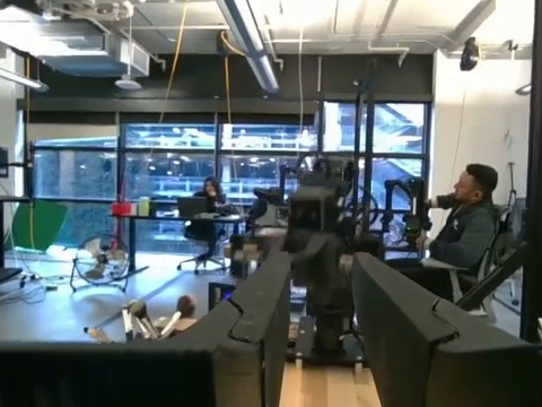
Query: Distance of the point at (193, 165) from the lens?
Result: 4.77 metres
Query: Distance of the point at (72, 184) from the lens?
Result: 4.95 metres
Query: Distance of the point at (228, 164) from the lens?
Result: 4.72 metres
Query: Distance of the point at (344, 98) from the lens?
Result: 4.52 metres
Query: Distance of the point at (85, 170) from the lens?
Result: 4.94 metres
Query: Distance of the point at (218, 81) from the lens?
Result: 4.75 metres
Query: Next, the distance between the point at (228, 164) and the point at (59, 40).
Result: 2.27 metres
